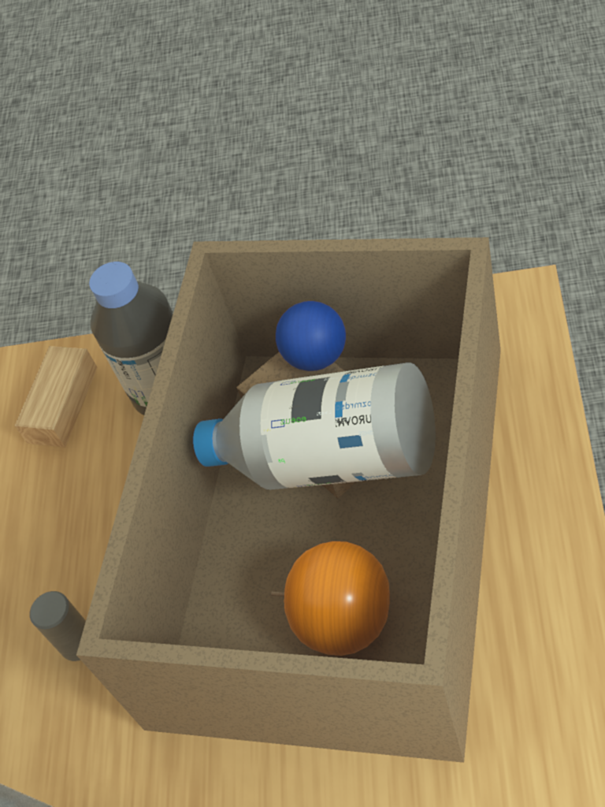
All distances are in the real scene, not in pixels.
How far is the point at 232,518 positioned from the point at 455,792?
0.781 feet

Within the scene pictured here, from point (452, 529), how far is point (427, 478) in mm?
159

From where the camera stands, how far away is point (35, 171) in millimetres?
2184

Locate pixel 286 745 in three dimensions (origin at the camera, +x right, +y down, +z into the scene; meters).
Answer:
(-0.010, 0.207, 0.710)

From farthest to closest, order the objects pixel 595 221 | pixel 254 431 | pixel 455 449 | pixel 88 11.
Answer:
1. pixel 88 11
2. pixel 595 221
3. pixel 254 431
4. pixel 455 449

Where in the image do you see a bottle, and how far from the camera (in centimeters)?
(130, 328), 79.6 centimeters

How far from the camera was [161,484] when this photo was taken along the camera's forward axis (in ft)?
2.380

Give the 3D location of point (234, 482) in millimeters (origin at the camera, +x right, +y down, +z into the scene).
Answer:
(-48, 56, 823)

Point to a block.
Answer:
[56,396]

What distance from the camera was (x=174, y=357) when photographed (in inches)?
29.32

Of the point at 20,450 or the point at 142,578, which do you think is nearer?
the point at 142,578

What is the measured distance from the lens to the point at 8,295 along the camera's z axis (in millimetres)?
2012

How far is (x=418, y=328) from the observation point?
32.37 inches

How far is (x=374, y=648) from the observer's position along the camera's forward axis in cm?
73.1

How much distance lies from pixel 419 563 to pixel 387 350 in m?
0.170

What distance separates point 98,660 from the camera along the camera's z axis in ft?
2.099

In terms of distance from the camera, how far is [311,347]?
76.9 cm

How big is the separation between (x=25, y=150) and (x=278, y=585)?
165.3 centimetres

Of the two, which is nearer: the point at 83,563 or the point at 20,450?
the point at 83,563
